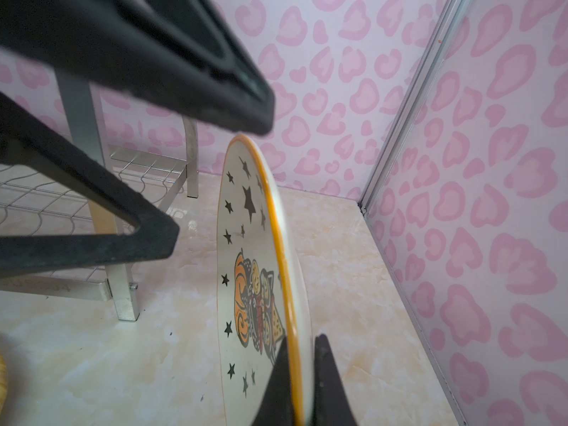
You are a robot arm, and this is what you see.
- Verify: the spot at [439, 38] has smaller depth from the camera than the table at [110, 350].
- No
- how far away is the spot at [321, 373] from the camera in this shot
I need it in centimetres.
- 7.2 centimetres
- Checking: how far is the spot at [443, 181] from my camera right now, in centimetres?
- 44.8 centimetres
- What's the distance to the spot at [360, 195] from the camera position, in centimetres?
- 70.0 centimetres
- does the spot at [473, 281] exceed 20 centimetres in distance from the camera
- Yes
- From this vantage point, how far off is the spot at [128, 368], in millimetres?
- 273 millimetres
